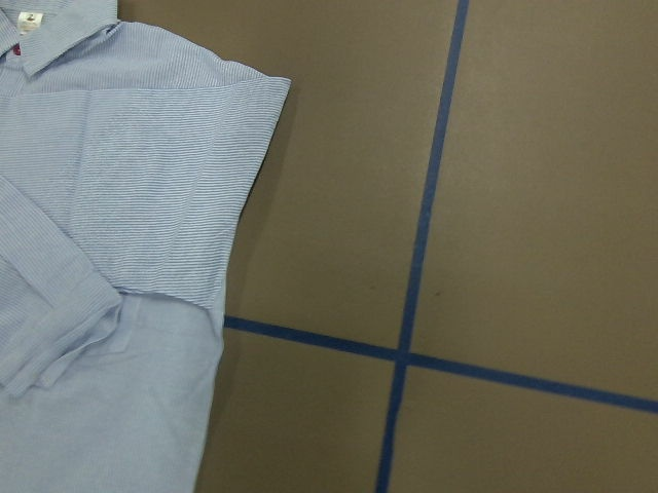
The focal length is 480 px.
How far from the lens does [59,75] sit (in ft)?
1.52

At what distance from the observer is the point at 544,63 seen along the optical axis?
440mm

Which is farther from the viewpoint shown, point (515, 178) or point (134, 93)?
point (134, 93)

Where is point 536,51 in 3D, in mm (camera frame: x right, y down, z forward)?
(192, -180, 443)

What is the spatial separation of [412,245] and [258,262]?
0.437 ft

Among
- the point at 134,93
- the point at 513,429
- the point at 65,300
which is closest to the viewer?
the point at 513,429

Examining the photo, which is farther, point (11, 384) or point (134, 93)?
point (134, 93)

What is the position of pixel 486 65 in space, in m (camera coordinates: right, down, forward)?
(0.146, -0.168, 0.443)

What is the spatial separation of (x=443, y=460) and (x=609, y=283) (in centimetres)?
19.6

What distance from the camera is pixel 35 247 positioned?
0.42m

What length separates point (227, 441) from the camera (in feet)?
1.24

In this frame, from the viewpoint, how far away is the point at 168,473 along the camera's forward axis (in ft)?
1.22

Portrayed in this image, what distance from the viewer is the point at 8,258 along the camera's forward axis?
0.42 metres

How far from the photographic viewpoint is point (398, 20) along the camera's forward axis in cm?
45.9

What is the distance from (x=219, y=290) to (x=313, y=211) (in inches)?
4.14

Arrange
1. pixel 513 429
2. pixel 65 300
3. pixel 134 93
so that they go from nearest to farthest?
1. pixel 513 429
2. pixel 65 300
3. pixel 134 93

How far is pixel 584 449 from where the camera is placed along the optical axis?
1.186 feet

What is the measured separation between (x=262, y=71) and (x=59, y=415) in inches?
13.75

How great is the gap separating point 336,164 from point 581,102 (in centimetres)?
22.8

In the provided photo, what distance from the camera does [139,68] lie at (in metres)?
0.46

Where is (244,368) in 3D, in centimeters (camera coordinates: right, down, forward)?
(-7.0, 10.1, 38.9)

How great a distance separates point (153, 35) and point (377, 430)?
0.42 m
